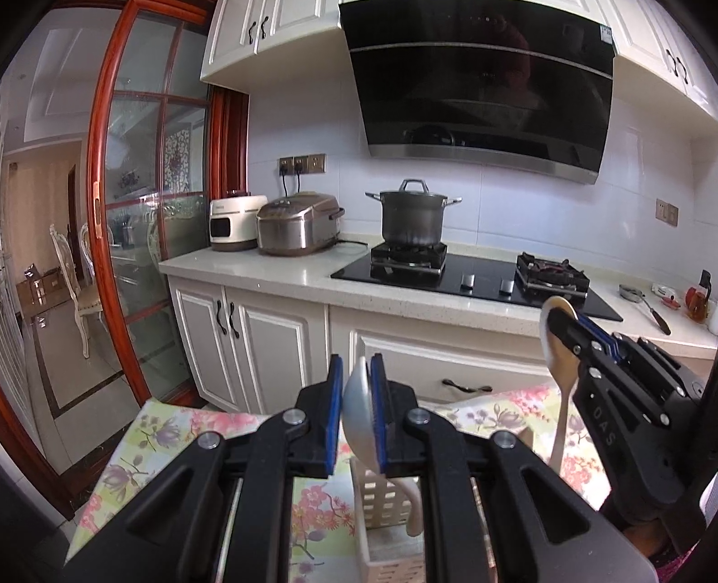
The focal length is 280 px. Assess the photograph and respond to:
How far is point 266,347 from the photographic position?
84.5 cm

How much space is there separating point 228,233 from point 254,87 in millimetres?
826

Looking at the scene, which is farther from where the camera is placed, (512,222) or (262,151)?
(262,151)

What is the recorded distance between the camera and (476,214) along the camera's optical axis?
1.014 m

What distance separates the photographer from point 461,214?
1.038 meters

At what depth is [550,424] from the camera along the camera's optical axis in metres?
0.340

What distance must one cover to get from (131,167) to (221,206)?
49.9cm

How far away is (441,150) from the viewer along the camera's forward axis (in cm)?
89.7

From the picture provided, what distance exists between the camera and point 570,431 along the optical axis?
31.3 cm

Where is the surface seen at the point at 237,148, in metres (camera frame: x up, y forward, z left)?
(0.769, 1.255, 0.649)

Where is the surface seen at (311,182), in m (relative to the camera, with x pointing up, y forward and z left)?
(0.508, 1.226, 0.220)

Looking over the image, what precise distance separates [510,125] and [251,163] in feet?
4.075

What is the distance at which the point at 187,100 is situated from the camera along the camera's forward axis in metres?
0.962

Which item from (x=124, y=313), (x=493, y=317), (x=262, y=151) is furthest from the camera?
(x=262, y=151)

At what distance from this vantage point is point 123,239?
865 millimetres

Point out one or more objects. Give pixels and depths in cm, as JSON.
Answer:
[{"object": "floral cloth", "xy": [168, 431], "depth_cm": 31.1}]

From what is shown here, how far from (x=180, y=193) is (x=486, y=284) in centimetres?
138.1

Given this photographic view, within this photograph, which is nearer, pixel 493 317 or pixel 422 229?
pixel 493 317
